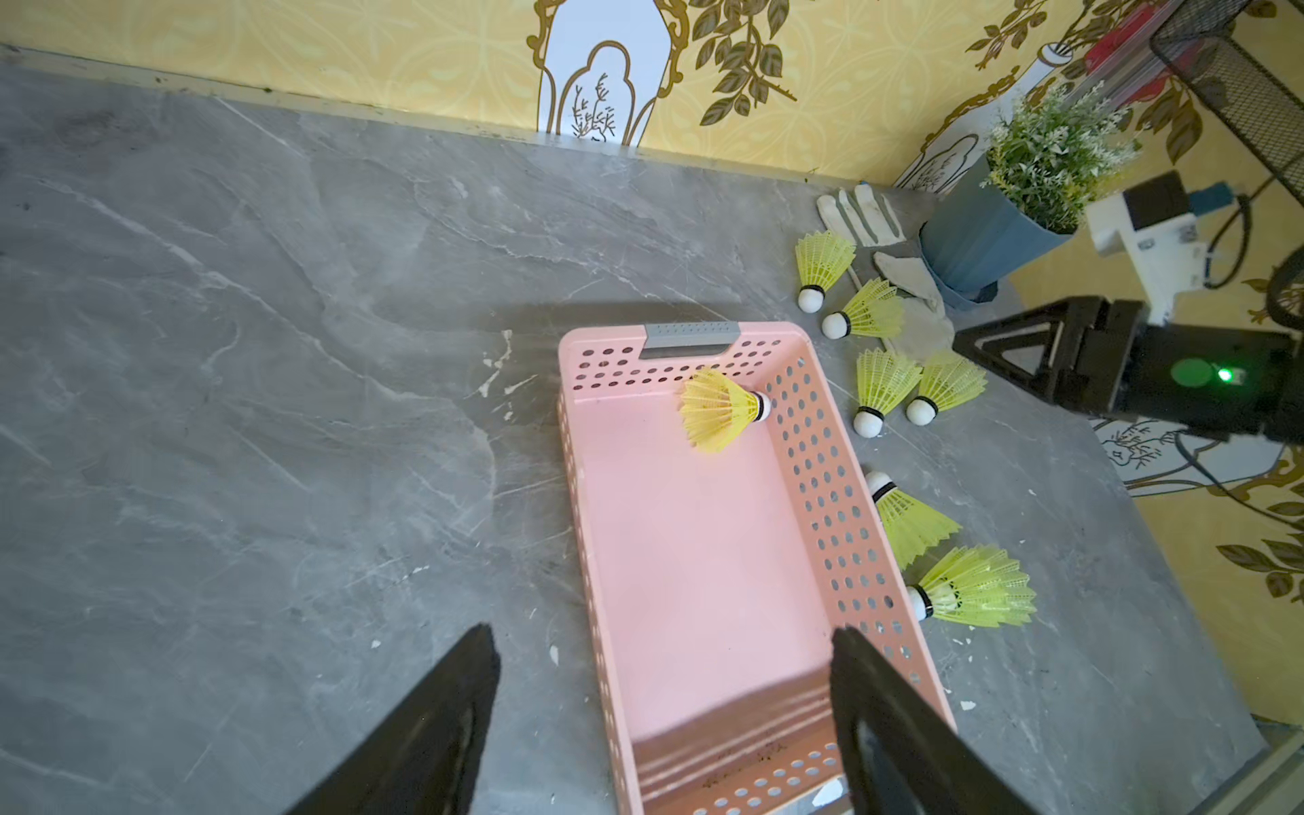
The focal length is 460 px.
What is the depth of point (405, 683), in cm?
26.9
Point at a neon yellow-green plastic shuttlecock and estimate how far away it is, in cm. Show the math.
Location: (953, 380)
Edges: (927, 360), (952, 406)
Apparent size = √((952 − 927)² + (406 − 360)²) = 52 px
Real size ≈ 5.4 cm
Distance from the camera = focal length × real size / apparent size = 460 × 5.4 / 52 = 47.8 cm
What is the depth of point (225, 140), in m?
0.37
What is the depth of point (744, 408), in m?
0.38
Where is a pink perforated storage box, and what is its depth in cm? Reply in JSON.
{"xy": [735, 555], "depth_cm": 36.8}
